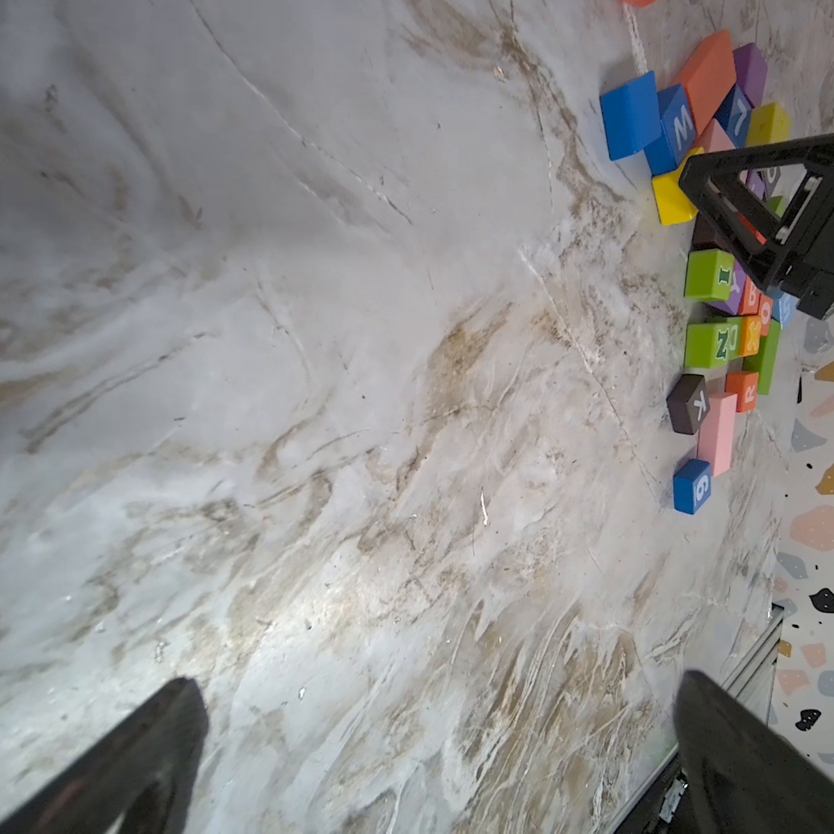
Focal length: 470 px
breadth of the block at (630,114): 0.029 m.
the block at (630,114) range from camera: 0.232 m.
